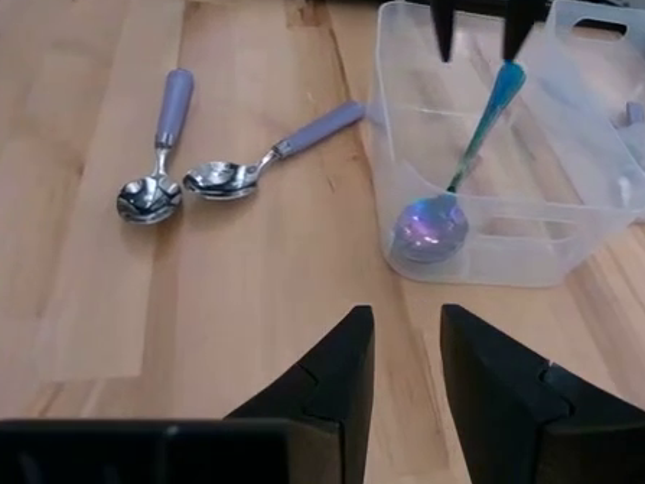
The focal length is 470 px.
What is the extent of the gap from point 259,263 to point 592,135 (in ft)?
0.820

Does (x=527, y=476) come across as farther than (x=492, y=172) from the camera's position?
No

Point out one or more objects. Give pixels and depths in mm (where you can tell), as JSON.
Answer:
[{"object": "teal-handled spoon", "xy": [461, 174], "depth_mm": 339}, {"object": "clear plastic tub", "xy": [517, 215]}]

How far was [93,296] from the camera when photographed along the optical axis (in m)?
0.249

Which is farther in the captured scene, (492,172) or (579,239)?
(492,172)

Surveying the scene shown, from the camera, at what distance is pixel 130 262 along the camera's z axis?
26.4cm

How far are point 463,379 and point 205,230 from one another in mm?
221

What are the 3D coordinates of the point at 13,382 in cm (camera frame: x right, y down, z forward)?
(-13.5, 6.2, 21.8)

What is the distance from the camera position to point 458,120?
0.388 meters

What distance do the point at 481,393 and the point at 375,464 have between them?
0.503 ft

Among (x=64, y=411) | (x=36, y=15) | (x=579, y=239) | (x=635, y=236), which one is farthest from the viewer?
(x=36, y=15)

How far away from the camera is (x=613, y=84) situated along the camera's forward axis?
1.485 ft

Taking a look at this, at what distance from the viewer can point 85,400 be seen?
0.217m

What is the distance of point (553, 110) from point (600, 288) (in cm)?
16.5

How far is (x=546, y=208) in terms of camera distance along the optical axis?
228 mm

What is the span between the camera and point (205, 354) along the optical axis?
0.236 m

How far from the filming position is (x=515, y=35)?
0.220m

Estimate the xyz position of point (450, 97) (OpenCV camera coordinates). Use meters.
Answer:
(0.116, -0.129, 0.408)
